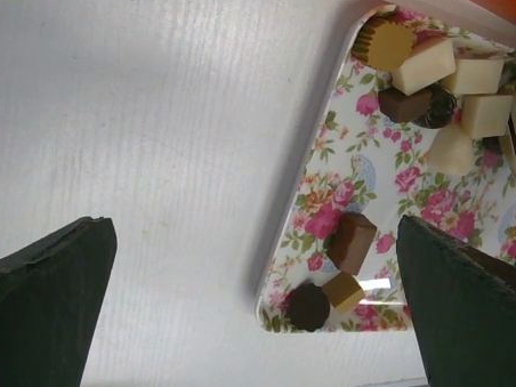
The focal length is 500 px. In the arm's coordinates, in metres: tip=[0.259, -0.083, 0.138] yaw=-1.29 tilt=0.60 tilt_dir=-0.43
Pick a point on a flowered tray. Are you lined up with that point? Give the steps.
Flowered tray: pixel (365, 174)
Spot straight below the gripper: (158, 104)
Error right in the image ~ 0.126 m
Error up in the image ~ -0.062 m
Image right, in the arm's axes = (cos(yaw), sin(yaw)) = (cos(-1.29), sin(-1.29)) = (0.277, -0.961)
Image up, in the arm's axes = (-sin(yaw), cos(yaw)) = (0.961, 0.277)
Move = error right * image right + error up * image up = 0.126 * (0.277, -0.961) + (-0.062) * (0.961, 0.277) = (-0.025, -0.138) m
Goal = tip + move = (0.259, -0.083) + (-0.025, -0.138) = (0.234, -0.221) m
Distance to move = sqrt((-0.025)**2 + (-0.138)**2) = 0.140 m
Lined up (within 0.02 m)? 0.140 >= 0.02, so no
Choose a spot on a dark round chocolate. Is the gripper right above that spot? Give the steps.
Dark round chocolate: pixel (308, 305)
Spot straight below the gripper: (158, 104)
Error right in the image ~ 0.082 m
Error up in the image ~ -0.143 m
Image right, in the arm's axes = (cos(yaw), sin(yaw)) = (cos(-1.29), sin(-1.29)) = (0.277, -0.961)
Image up, in the arm's axes = (-sin(yaw), cos(yaw)) = (0.961, 0.277)
Move = error right * image right + error up * image up = 0.082 * (0.277, -0.961) + (-0.143) * (0.961, 0.277) = (-0.115, -0.118) m
Goal = tip + move = (0.259, -0.083) + (-0.115, -0.118) = (0.144, -0.201) m
Distance to move = sqrt((-0.115)**2 + (-0.118)**2) = 0.165 m
Lined up (within 0.02 m)? 0.165 >= 0.02, so no
